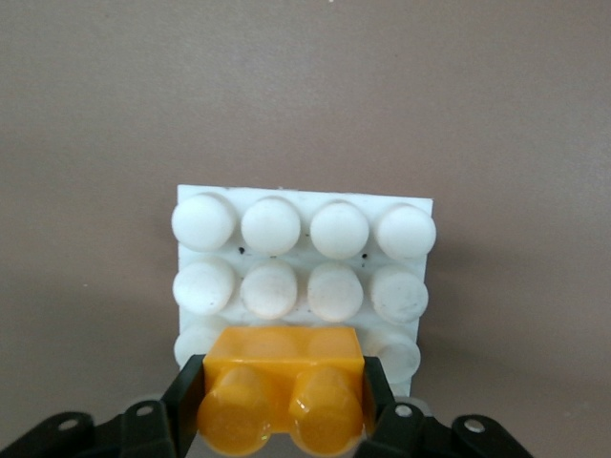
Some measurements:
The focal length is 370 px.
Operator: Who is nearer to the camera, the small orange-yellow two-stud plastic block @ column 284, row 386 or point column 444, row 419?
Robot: Of the small orange-yellow two-stud plastic block @ column 284, row 386 and point column 444, row 419, the camera is closer to the small orange-yellow two-stud plastic block @ column 284, row 386.
